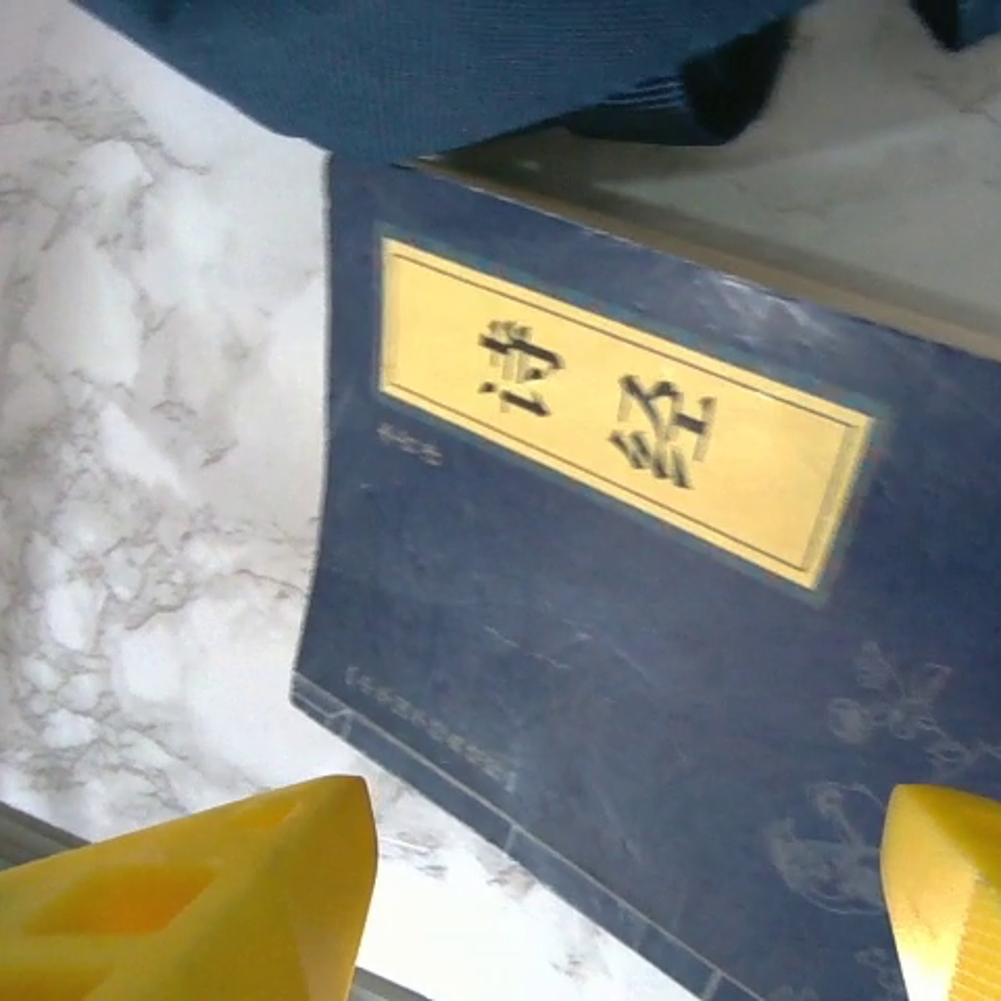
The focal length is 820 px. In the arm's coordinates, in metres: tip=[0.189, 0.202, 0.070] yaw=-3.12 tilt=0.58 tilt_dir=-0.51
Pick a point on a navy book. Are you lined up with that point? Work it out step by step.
Navy book: pixel (793, 689)
Spot straight below the gripper: (775, 689)
Error right in the image ≈ 0.003 m
Error up in the image ≈ 0.000 m
Image right, in the arm's axes = (cos(yaw), sin(yaw)) = (cos(-3.12), sin(-3.12)) = (-1.000, -0.022)
Image up, in the arm's axes = (-sin(yaw), cos(yaw)) = (0.022, -1.000)
Move = error right × image right + error up × image up = 0.003 × (-1.000, -0.022) + 0.000 × (0.022, -1.000) = (-0.003, 0.000) m
Target = tip + move = (0.189, 0.202) + (-0.003, 0.000) = (0.186, 0.202) m
Distance to move = √((-0.003)² + 0.000²) = 0.003 m
Lined up (within 0.02 m)? 0.003 < 0.02, so yes
